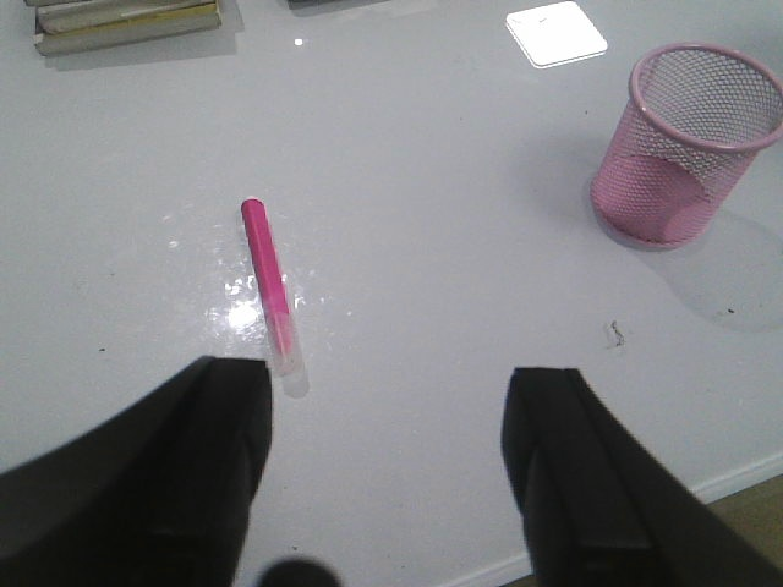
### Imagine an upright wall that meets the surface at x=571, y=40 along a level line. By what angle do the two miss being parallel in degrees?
90

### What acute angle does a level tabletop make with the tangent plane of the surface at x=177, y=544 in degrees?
55

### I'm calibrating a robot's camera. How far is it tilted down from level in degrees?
60

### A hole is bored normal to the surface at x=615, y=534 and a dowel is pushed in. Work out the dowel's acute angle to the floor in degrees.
53

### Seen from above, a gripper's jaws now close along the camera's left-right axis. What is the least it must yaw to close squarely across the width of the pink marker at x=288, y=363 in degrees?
15

